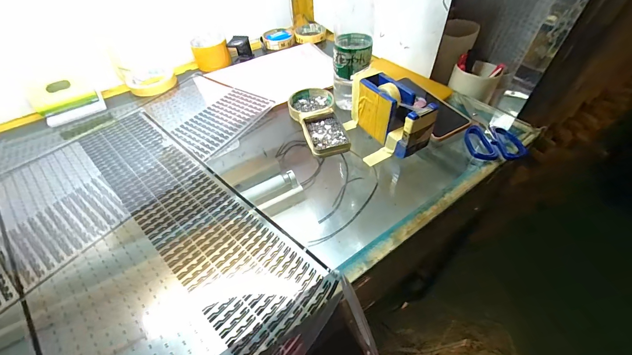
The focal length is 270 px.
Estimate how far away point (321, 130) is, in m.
0.432
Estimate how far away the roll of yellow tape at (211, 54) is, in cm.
63.9
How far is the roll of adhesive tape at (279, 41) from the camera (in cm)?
71.3
